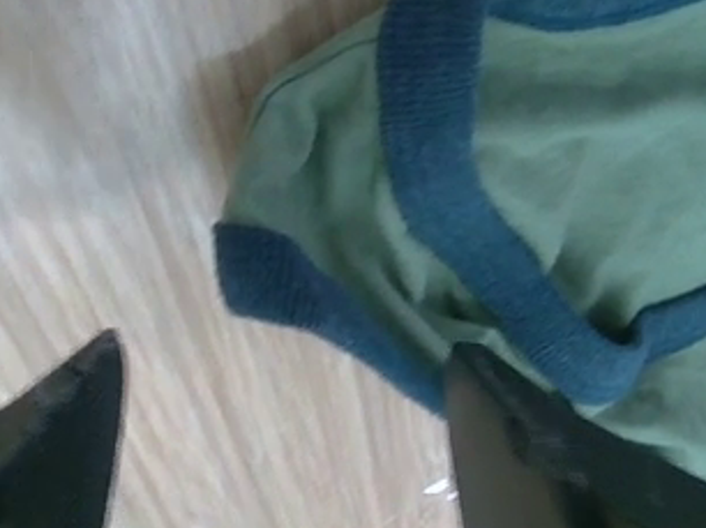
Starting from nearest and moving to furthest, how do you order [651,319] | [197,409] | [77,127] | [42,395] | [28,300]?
[42,395], [77,127], [28,300], [197,409], [651,319]

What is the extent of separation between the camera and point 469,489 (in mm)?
130

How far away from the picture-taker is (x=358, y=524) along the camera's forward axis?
0.926 feet

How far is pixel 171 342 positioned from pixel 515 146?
8.6cm

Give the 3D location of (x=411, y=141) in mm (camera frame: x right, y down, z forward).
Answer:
(10, -22, 161)

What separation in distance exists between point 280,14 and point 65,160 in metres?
0.05

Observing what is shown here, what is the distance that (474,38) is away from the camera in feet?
0.50

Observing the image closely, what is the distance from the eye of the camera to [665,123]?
7.99 inches

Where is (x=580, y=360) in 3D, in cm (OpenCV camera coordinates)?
(5.4, 2.3, 22.0)

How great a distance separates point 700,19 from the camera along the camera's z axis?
18.8 centimetres

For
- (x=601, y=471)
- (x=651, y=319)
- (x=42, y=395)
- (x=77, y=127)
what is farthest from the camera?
(x=651, y=319)

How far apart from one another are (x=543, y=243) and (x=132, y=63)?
0.10 m

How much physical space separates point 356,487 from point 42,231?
13.5cm

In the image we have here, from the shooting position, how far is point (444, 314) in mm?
209

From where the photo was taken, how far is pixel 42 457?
0.319 ft

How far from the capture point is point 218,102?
0.16 m

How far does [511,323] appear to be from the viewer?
0.21 metres

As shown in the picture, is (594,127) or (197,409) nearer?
(594,127)

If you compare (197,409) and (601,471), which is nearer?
(601,471)

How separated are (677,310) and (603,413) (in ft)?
0.11

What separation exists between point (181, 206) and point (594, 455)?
0.345ft

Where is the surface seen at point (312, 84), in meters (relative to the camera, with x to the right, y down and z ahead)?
(-0.007, -0.032, 0.160)
